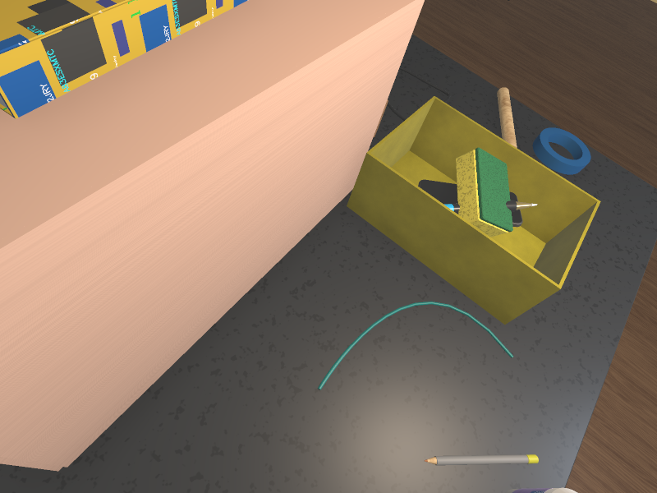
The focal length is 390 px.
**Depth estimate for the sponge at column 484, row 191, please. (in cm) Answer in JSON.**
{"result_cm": 53.9}

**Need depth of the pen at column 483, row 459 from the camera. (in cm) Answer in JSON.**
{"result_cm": 45.6}

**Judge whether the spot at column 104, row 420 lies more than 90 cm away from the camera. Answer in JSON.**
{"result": false}

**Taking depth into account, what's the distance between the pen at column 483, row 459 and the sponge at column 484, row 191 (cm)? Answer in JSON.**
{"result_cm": 33.9}

